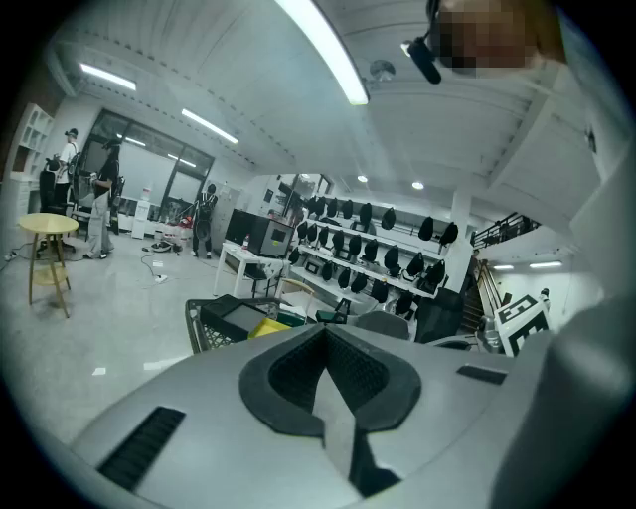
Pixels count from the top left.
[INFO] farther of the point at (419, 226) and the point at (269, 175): the point at (269, 175)
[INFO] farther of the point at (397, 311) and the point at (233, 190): the point at (233, 190)
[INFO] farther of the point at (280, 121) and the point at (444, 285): the point at (280, 121)
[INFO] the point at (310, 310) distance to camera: 2.17 m
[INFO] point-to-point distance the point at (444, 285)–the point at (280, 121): 3.31 m
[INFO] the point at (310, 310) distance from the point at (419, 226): 1.99 m
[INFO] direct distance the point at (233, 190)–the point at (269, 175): 1.59 m
